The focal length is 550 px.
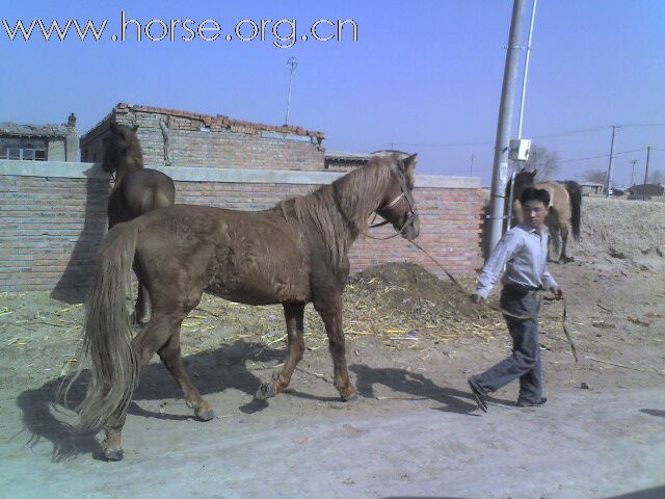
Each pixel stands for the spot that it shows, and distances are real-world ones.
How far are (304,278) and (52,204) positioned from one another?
521cm

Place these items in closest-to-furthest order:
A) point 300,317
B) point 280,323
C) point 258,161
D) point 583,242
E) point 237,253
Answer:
point 237,253, point 300,317, point 280,323, point 583,242, point 258,161

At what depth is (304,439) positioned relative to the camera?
13.1ft

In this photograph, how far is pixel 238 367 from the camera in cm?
579

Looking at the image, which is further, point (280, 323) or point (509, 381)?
point (280, 323)

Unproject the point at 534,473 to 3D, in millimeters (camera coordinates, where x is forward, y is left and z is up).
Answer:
(3453, -1273, -1411)

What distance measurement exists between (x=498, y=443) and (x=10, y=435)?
3582mm

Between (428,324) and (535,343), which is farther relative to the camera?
(428,324)

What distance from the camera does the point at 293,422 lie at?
14.5ft

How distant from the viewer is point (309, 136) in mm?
18172

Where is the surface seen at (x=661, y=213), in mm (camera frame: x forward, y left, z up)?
(12250, -7349, 801)

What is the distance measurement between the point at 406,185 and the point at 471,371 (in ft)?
7.26

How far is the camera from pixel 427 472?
349 centimetres

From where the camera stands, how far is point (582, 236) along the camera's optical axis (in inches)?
479

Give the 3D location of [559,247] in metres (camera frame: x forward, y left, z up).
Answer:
(11.86, -4.91, 0.03)

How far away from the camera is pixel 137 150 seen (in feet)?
26.6

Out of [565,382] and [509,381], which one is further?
[565,382]

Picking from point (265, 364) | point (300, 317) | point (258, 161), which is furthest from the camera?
point (258, 161)

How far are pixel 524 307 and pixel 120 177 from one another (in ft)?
19.0

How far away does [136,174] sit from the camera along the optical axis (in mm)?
7379

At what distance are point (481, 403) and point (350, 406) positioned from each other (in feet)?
3.66

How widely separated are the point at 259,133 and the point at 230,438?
14191 mm

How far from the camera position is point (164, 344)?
415cm
